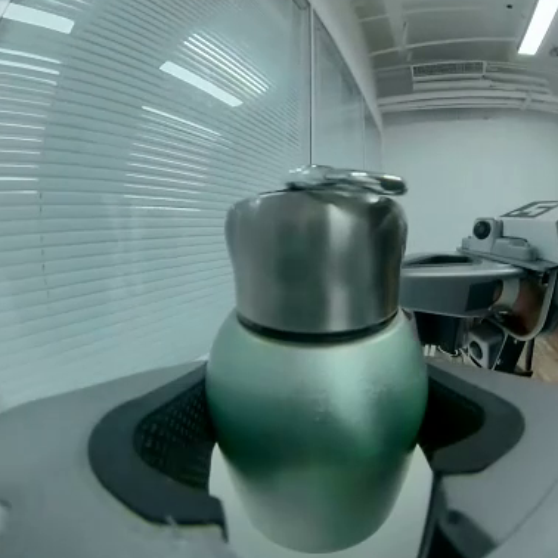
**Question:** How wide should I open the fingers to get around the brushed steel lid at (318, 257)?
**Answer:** ~6.2 centimeters

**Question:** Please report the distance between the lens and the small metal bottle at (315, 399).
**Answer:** ~6.6 centimeters

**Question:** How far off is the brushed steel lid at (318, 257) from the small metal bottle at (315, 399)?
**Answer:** ~4.6 centimeters

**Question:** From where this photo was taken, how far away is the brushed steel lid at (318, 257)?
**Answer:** ~6.8 centimeters

